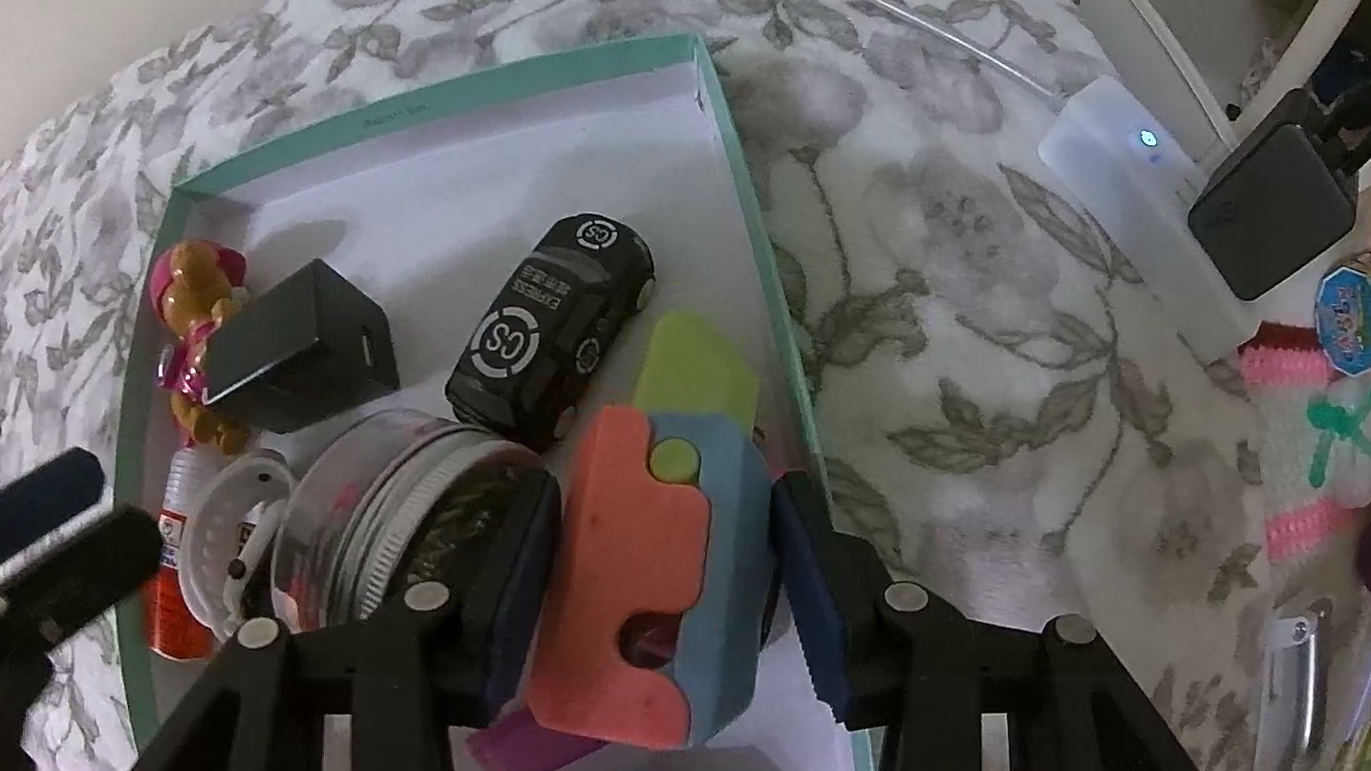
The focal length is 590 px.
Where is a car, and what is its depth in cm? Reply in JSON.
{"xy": [554, 328], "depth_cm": 14.6}
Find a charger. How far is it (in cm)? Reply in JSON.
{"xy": [306, 361], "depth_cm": 13.9}
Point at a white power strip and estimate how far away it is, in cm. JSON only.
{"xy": [1118, 156], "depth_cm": 16.0}
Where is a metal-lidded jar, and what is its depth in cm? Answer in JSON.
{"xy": [382, 519], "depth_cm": 9.4}
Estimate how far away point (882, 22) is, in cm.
22.5
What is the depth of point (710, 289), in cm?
17.8
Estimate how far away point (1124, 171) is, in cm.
15.9
